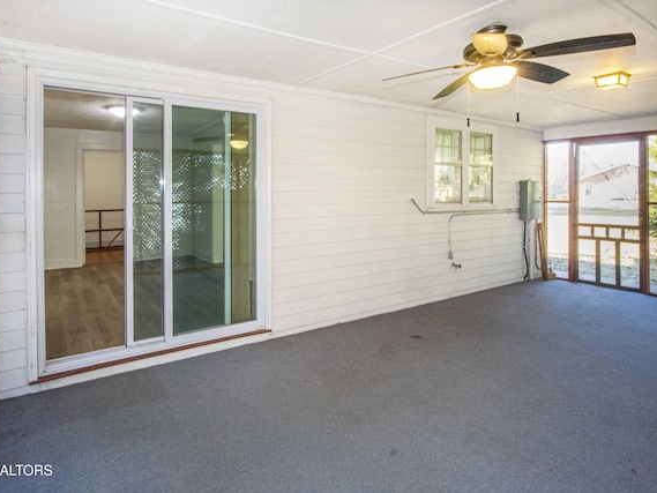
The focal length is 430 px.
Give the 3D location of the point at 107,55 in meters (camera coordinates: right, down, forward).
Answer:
(-1.71, -1.48, 3.32)

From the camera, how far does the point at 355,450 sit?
2479mm

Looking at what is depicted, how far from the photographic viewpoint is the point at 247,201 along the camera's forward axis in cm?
420

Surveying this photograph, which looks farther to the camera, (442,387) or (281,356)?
(281,356)

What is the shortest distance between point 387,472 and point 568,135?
6.59 m

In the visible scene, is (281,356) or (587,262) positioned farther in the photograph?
(587,262)

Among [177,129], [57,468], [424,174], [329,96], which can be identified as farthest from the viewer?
[424,174]

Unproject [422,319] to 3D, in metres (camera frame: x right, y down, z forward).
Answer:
(1.08, 0.85, 5.06)

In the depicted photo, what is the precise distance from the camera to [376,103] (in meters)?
4.99

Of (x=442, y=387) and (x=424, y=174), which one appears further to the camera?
(x=424, y=174)

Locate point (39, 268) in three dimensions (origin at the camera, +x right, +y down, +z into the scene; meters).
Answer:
(-2.13, 0.16, 3.14)

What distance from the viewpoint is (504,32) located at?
113 inches

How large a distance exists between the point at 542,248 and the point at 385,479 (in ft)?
20.4

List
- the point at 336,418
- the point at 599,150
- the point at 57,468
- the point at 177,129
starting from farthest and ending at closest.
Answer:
the point at 599,150 > the point at 177,129 > the point at 336,418 > the point at 57,468

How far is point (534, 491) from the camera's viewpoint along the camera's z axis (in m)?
2.16

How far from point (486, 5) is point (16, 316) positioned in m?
3.73

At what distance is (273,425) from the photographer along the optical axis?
2749 mm

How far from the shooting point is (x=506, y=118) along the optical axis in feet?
20.4

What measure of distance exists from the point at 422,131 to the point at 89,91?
3.77 meters

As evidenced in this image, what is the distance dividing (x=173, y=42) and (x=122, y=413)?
8.52 ft

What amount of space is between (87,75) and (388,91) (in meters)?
2.85

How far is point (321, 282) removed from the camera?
15.4ft

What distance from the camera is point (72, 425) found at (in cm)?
271
